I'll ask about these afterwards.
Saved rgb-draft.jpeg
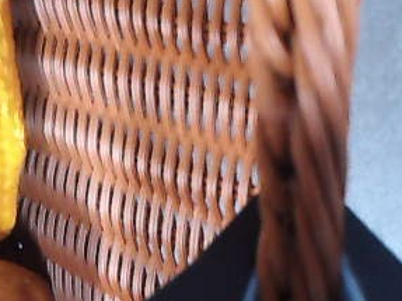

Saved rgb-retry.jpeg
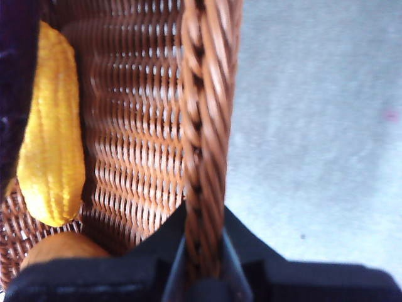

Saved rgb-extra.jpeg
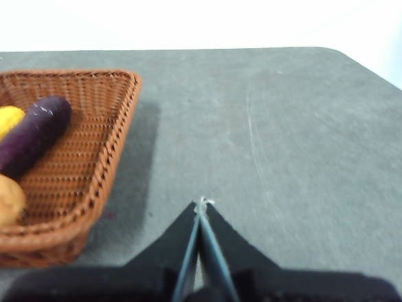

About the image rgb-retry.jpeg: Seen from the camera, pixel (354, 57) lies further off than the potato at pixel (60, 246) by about 4.7 centimeters.
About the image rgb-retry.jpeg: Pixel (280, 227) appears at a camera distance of 29.1 centimeters.
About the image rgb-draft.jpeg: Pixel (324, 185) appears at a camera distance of 9.3 centimeters.
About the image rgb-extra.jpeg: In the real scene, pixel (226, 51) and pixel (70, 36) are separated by 34.7 centimeters, point to point.
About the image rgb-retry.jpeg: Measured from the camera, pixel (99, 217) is 20.4 centimeters away.
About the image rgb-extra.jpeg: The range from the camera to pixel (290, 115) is 46.1 centimeters.
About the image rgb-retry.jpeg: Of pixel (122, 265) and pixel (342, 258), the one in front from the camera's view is pixel (122, 265).
